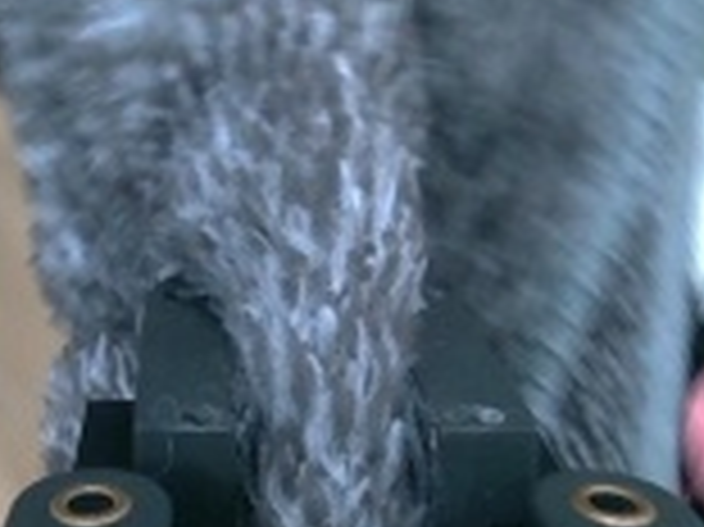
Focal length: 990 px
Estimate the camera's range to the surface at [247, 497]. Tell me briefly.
Around 80 mm.

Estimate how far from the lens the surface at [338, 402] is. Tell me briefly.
About 82 mm.

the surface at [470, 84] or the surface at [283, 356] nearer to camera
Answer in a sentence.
The surface at [283, 356] is the nearer one.

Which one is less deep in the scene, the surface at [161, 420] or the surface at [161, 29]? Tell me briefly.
Closer: the surface at [161, 420]

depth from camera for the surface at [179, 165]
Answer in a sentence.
The surface at [179, 165] sits about 95 mm away.

